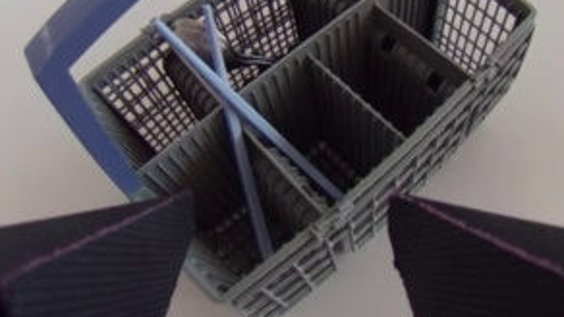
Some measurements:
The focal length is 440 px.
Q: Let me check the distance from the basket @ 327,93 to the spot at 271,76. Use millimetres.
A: 35 millimetres or so.
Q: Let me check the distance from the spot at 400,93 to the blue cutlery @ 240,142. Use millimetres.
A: 105 millimetres or so.
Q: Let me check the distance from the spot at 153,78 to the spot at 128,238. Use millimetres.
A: 199 millimetres or so.
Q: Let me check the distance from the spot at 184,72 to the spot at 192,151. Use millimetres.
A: 56 millimetres or so.
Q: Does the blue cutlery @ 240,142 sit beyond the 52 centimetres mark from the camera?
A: No.
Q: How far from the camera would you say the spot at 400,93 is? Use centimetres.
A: The camera is 25.2 centimetres from the spot at 400,93.
